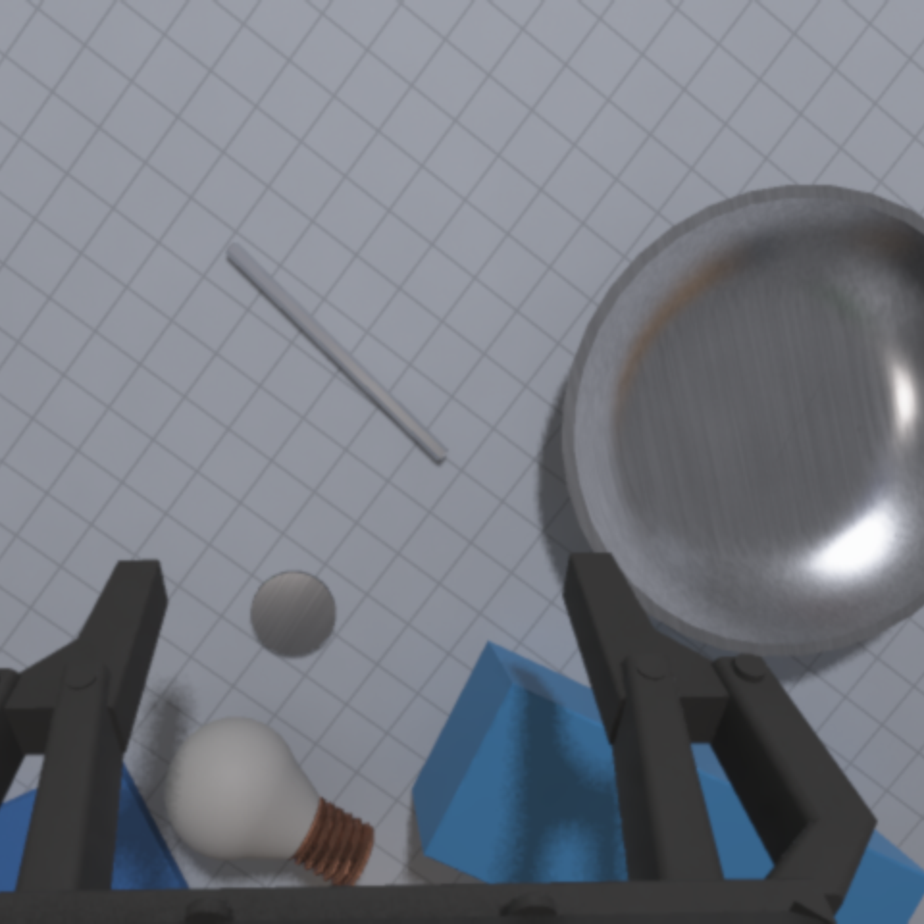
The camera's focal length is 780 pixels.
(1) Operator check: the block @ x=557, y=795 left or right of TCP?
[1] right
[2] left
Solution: 1
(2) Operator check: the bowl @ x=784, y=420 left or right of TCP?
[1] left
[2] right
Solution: 2
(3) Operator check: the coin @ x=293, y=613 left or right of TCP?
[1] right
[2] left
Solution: 2
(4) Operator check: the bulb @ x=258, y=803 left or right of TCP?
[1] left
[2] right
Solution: 1
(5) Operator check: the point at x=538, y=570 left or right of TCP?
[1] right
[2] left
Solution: 1
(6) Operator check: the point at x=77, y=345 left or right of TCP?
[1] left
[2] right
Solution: 1
